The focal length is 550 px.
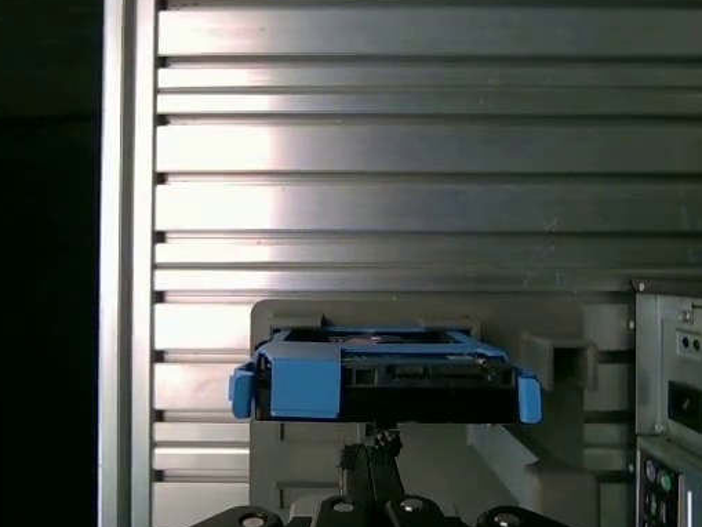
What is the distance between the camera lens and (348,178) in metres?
0.364

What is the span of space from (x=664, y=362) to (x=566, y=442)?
0.080m

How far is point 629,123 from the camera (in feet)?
1.207

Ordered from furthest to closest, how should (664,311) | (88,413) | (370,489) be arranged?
(88,413)
(664,311)
(370,489)

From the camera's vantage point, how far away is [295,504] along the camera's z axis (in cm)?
34.3

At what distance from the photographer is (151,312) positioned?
360 millimetres

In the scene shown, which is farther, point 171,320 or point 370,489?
point 171,320

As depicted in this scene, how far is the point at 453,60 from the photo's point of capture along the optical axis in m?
0.365

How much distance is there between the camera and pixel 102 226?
359mm

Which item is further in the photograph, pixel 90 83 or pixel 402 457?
pixel 90 83

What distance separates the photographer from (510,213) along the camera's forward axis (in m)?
0.366

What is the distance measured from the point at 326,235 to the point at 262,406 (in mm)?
173

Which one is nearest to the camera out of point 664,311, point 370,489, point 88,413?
point 370,489

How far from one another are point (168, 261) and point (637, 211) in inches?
12.42

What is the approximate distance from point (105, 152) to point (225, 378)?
172mm

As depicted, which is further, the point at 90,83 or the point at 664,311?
the point at 90,83

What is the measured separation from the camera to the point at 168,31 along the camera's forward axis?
36.1cm

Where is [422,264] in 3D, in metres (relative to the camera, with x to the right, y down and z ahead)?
(0.047, 0.000, 0.365)

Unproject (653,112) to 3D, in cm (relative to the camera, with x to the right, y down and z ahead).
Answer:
(20.3, -10.2, 36.8)

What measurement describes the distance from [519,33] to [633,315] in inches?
7.99

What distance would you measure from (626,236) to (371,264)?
172 mm

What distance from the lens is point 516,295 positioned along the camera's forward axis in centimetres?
36.7

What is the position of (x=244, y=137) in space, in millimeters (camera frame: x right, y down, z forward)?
(-71, -85, 362)
